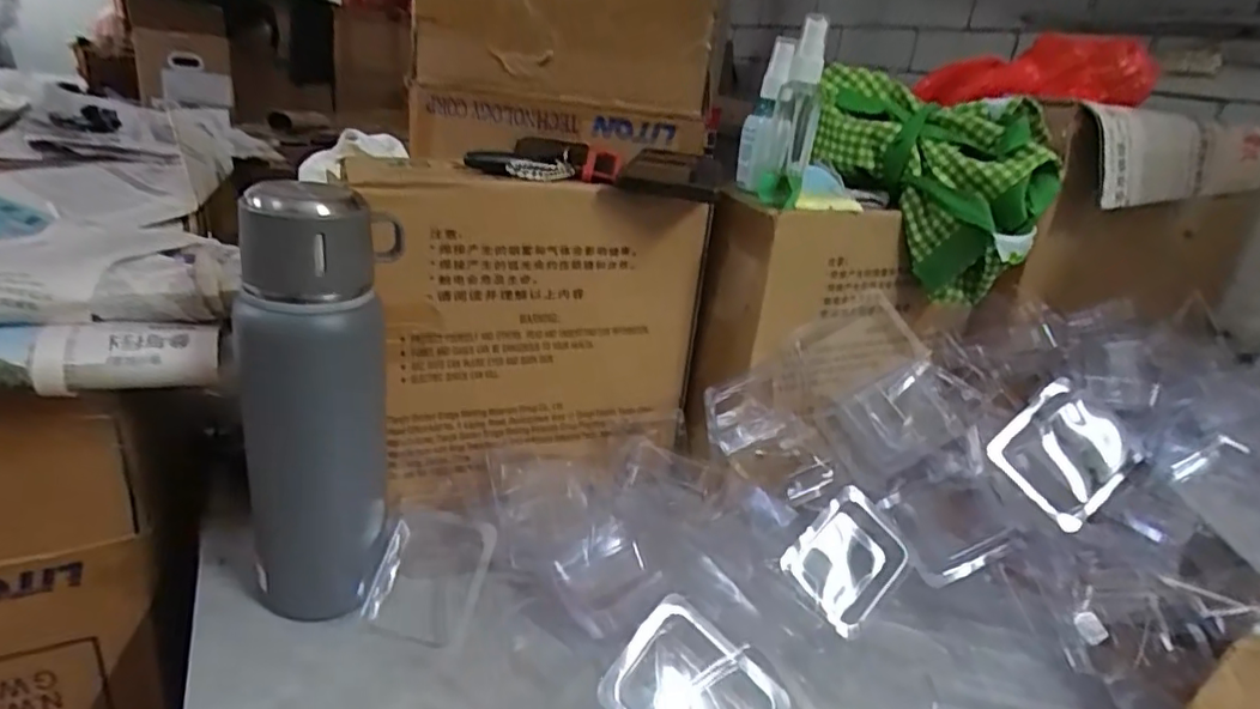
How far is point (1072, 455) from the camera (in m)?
0.471
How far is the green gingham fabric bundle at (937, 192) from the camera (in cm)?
60.0
